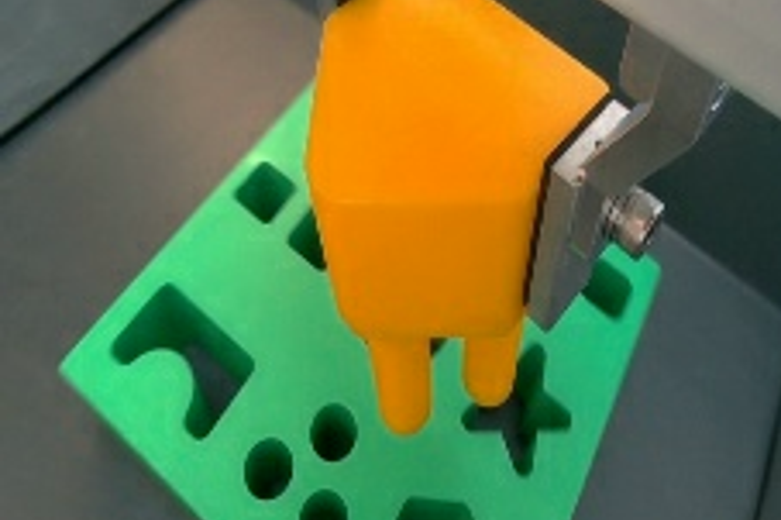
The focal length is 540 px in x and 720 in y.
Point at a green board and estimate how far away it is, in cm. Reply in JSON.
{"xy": [232, 366], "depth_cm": 29.4}
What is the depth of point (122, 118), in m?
0.38
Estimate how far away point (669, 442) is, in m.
0.33
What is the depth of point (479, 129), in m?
0.11
